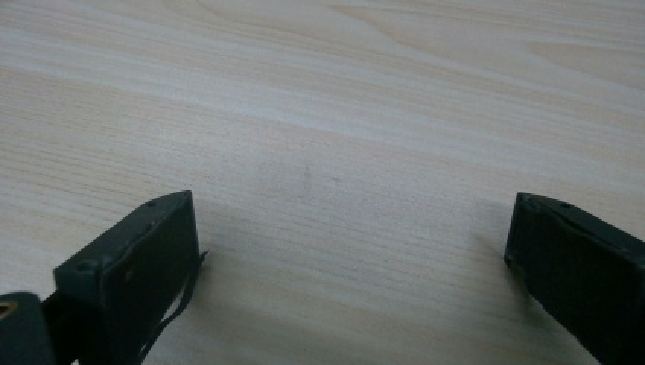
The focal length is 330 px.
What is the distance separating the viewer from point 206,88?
13.1cm

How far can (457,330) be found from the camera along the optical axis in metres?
0.092

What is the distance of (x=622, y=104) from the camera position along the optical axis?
0.128m

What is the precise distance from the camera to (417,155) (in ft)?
0.385

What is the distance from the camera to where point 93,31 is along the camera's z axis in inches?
5.80

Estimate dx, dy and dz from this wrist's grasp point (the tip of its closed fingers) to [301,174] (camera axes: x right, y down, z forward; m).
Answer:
(-0.016, -0.009, 0.002)

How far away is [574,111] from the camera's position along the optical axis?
12.7 centimetres

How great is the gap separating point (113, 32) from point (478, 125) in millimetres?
160

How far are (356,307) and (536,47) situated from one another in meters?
0.134

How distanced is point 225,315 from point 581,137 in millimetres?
138

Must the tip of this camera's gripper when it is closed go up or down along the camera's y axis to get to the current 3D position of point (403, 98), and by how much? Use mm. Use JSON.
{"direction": "up", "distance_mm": 39}

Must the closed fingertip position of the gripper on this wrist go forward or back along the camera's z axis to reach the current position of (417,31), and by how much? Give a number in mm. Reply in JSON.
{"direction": "forward", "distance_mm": 35}

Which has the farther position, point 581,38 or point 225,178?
point 581,38

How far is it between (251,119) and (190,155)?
2.6 centimetres

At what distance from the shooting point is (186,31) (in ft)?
0.483

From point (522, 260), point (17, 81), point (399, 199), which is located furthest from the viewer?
point (17, 81)

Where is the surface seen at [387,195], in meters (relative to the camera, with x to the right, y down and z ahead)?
(0.022, 0.004, 0.111)

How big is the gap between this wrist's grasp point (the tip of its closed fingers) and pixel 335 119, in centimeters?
3.3

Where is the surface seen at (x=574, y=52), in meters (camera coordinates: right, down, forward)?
(0.109, -0.056, 0.141)

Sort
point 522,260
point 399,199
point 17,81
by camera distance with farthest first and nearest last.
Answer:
point 17,81 → point 399,199 → point 522,260

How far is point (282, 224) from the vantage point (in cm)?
10.6

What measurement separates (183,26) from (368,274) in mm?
134

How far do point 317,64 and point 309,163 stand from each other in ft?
0.156

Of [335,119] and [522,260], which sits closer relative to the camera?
[522,260]

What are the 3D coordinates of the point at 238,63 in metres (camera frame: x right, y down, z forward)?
(-0.035, -0.050, 0.138)

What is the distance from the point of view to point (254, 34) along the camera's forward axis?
14.6cm

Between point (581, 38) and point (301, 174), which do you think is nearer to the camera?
point (301, 174)
